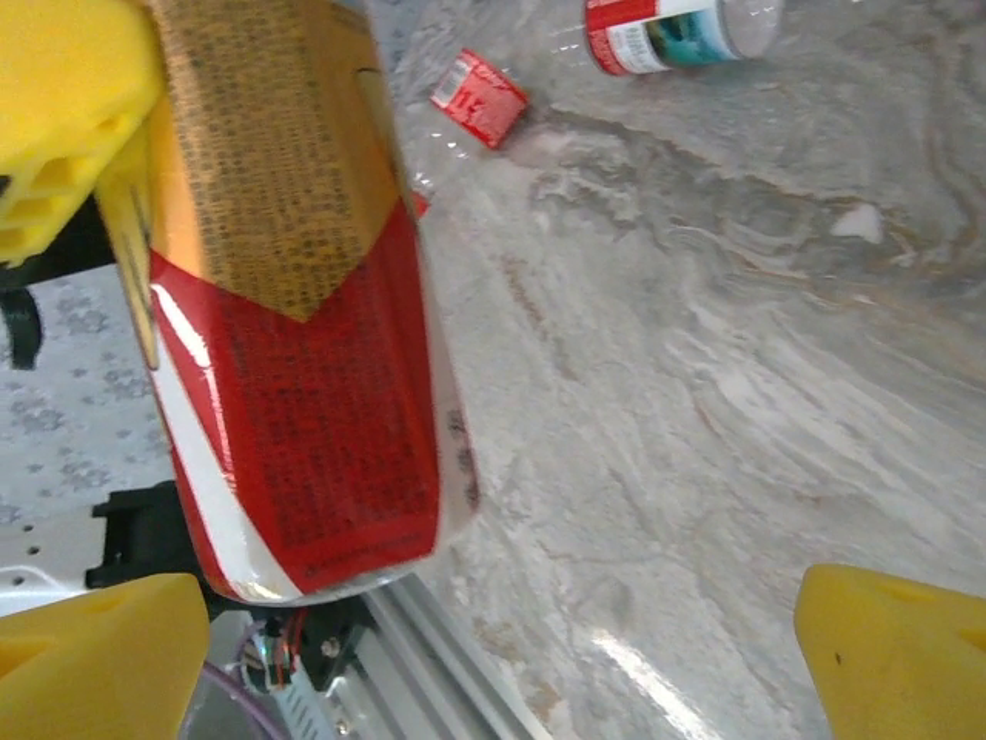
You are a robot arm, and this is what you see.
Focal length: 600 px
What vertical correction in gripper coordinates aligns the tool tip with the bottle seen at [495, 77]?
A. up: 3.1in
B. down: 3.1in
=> A
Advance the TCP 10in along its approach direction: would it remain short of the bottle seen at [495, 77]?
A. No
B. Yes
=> B
